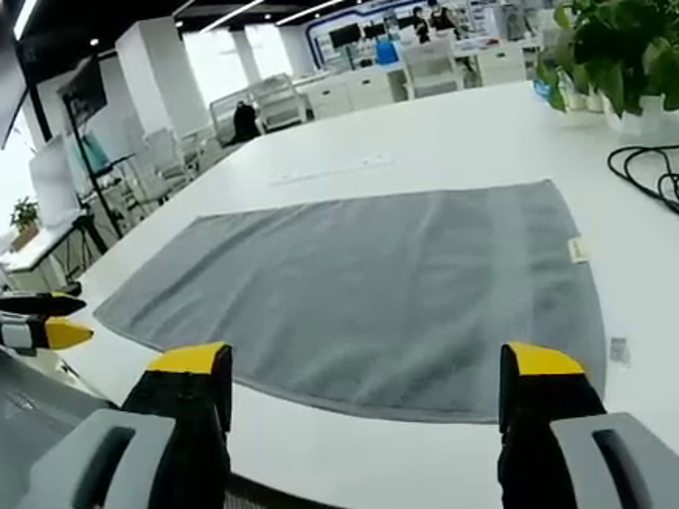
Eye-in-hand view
Taking depth into account, what's the distance between point <322, 342> and point <179, 236>? Report lengths in inches.

Somewhere around 19.2in.

Taking depth into account, what's the distance between point <378, 357> and point <598, 93>? Report lengths in inches.

Somewhere around 28.0in.

Taking depth into account, what's the distance between point <320, 41> and point <157, 73>? Report lengths in inches.

Somewhere around 131.1in.

Is it more than 300in from the camera to point <320, 41>?

no

Can you tell if point <121, 208> is more than 130in away from the camera?

no

What's the range from the camera to point <157, 73>? Report lengths in inches.

That's 138.0in.

Checking: how far is point <378, 357> from my camera right now? Report lengths in inches.

That's 10.7in.

